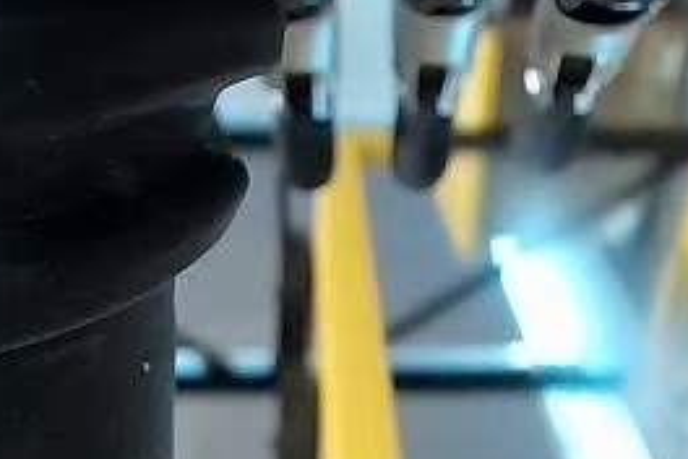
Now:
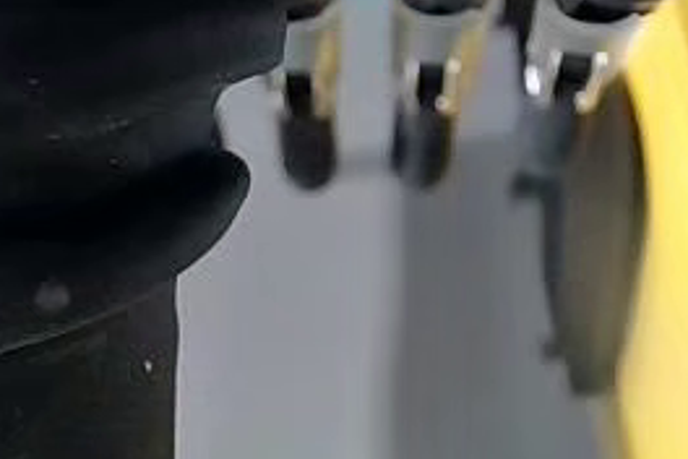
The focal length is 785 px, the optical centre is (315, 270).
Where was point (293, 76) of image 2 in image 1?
on the gripper
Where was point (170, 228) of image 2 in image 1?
on the gripper
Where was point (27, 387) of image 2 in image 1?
on the gripper
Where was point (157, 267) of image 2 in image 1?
on the gripper
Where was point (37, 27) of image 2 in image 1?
on the gripper
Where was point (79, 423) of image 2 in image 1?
on the gripper
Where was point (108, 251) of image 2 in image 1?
on the gripper
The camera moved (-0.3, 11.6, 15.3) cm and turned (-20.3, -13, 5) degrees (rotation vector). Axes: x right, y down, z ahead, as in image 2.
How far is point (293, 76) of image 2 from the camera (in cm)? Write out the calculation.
Same point in image 1: it moves with the camera, so can't triangulate
Estimated depth ≈ 16.1 cm
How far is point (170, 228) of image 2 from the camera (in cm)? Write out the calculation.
Same point in image 1: it moves with the camera, so can't triangulate
Estimated depth ≈ 6.6 cm
